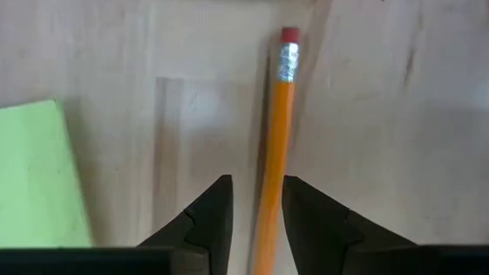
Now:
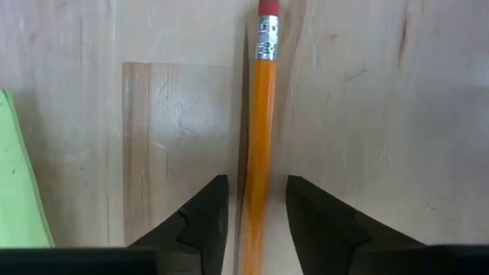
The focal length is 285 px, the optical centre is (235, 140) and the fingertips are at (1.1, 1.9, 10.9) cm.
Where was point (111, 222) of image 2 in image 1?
[140, 217]
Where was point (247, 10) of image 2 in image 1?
[270, 35]
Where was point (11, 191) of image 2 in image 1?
[56, 188]
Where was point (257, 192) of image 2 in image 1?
[270, 192]
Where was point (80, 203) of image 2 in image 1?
[115, 200]
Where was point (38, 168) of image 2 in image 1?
[80, 169]
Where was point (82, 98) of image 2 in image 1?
[120, 107]
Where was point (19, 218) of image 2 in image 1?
[62, 212]
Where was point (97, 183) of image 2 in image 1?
[130, 182]
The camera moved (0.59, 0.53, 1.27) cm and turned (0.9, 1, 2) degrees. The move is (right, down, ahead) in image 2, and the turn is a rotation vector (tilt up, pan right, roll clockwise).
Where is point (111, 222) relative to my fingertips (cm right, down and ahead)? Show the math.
In image 1: (140, 217)
Lens distortion: small
Corrected for the turn = (140, 217) rotated by (-0.9, -1, -2) degrees = (137, 226)
Shift in x = 137 − 111 = 26 px
Pixels from centre = 137 − 235 = -98 px
Depth = (focal length × move right − pixels from centre × move ahead) / shift = (285 × 0.59 − (-98) × 1.27) / 26 = (168.15 − (-124.46)) / 26 = 292.61 / 26 = 11.3 cm
Right of the camera = (x − centre x) × depth / focal length = (111 − 235) × 11.3 / 285 = -4.9 cm
Down from the camera = (y − centre y) × depth / focal length = (222 − 140) × 11.3 / 285 = 3.3 cm
Offset = (right, down, depth) − fingertips = (-4.9, 3.3, 11.3) − (1.1, 1.9, 10.9) = (-6.0, 1.4, 0.4) cm
Would closing now pinch that exact spot? no
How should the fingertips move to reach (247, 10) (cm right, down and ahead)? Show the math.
In image 1: (270, 35)
Lens distortion: small
Corrected for the turn = (270, 35) rotated by (-0.9, -1, -2) degrees = (261, 39)
Shift in y = 39 − 10 = 29 px
Pixels from centre = 39 − 140 = -101 px
Depth = (focal length × move down − pixels from centre × move ahead) / shift = (285 × 0.53 − (-101) × 1.27) / 29 = (151.05 − (-128.27)) / 29 = 279.32 / 29 = 9.6 cm
Right of the camera = (x − centre x) × depth / focal length = (247 − 235) × 9.6 / 285 = 0.4 cm
Down from the camera = (y − centre y) × depth / focal length = (10 − 140) × 9.6 / 285 = -4.4 cm
Offset = (right, down, depth) − fingertips = (0.4, -4.4, 9.6) − (1.1, 1.9, 10.9) = (-0.7, -6.3, -1.3) cm
Would closing now pinch that exact spot? no
